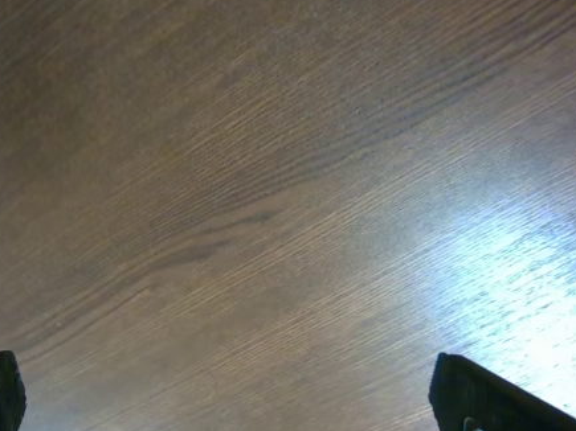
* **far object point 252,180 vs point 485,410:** point 252,180
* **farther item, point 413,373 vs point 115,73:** point 413,373
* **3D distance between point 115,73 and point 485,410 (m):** 0.27
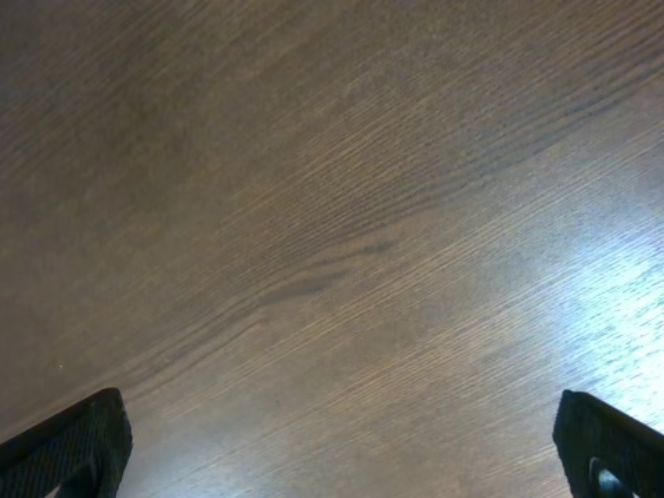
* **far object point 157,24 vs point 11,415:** point 11,415
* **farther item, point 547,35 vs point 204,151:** point 204,151
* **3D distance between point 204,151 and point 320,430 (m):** 0.21
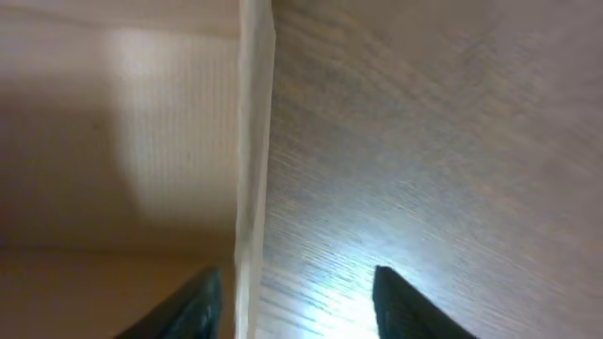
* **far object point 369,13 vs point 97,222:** point 97,222
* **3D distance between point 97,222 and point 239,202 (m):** 0.09
